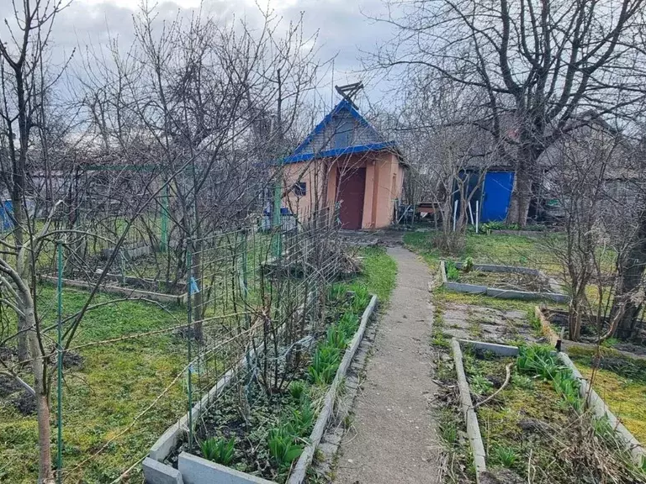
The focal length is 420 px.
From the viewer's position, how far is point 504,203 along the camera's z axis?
19759 millimetres

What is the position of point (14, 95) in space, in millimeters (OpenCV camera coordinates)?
(-1931, -919, 2511)

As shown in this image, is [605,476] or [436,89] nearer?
[605,476]

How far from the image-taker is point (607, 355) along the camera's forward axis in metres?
4.99

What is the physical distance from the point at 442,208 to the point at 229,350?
383 inches

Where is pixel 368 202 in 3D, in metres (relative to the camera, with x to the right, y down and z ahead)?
(1.70, -1.50, 15.79)

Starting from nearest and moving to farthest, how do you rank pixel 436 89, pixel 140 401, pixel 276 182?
pixel 140 401 → pixel 276 182 → pixel 436 89

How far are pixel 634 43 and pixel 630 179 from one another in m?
1.54

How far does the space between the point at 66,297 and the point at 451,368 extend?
19.0ft

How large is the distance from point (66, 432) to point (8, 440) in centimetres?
38

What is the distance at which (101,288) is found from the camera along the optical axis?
6775 mm

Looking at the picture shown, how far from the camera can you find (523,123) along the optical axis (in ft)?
43.7

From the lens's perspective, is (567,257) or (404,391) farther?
(567,257)

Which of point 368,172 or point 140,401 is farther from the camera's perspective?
point 368,172

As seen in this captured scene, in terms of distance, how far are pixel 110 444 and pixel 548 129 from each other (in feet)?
52.3

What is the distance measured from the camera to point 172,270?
24.6ft

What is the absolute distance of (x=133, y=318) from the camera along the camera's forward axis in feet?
18.5

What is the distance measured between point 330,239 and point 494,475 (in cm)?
406

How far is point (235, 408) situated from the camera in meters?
3.37

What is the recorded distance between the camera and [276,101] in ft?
17.2

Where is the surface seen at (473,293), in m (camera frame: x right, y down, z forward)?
(2.73, 0.95, 7.79)

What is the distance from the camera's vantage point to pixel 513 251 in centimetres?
1195

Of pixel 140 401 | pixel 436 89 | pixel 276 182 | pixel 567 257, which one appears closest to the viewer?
pixel 140 401
